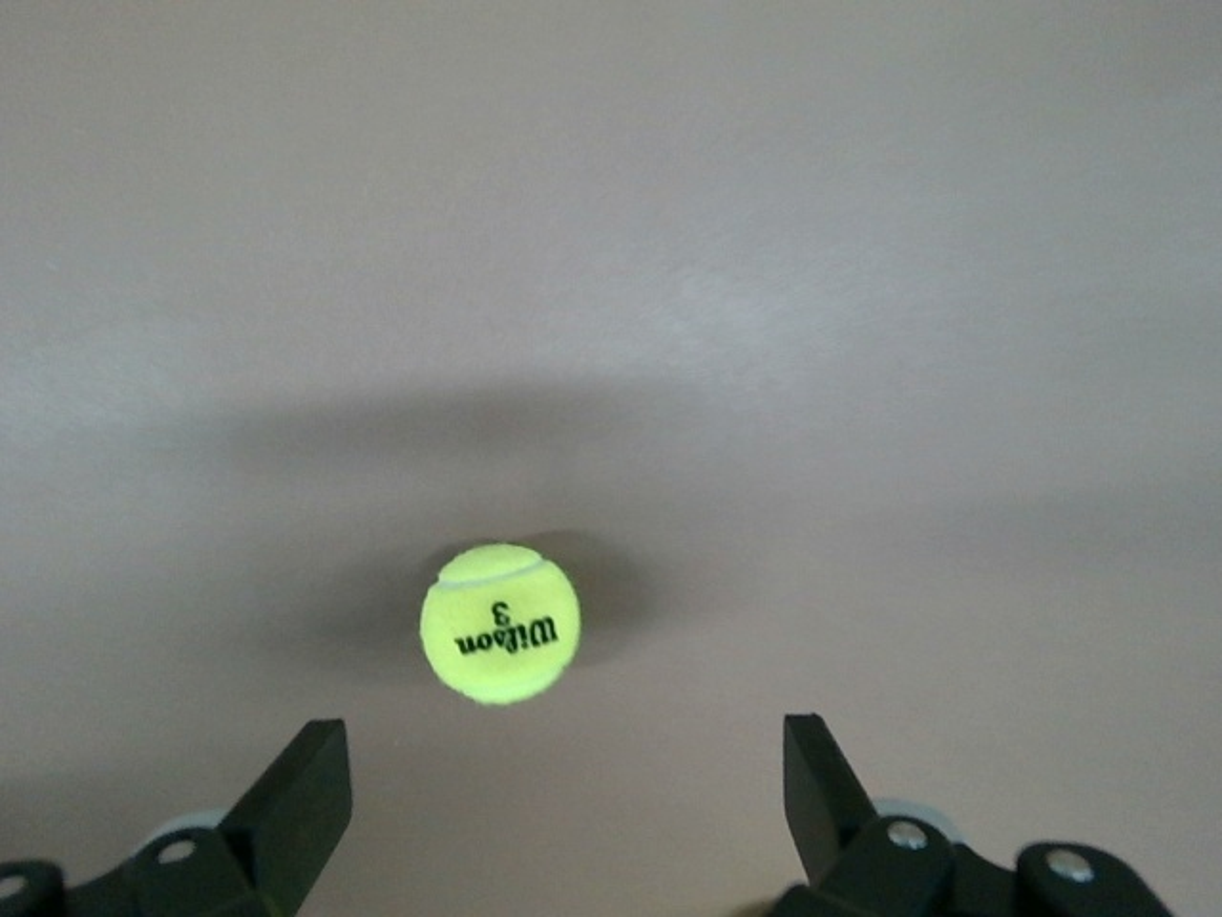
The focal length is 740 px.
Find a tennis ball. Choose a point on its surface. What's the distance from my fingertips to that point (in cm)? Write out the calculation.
Where the fingertips would meet: pixel (566, 730), depth ≈ 16.4 cm
Tennis ball: pixel (503, 612), depth ≈ 29.7 cm
Forward = object depth − fingertip depth = 29.7 − 16.4 = 13.3 cm
Right of the fingertips ≈ -3.4 cm
Down from the fingertips ≈ 0.1 cm
Straight-line distance = √(forward² + right² + down²) = √(13.3² + (-3.4)² + 0.1²) = 13.7 cm
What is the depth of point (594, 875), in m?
0.375
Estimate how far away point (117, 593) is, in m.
0.353
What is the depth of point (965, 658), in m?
0.365
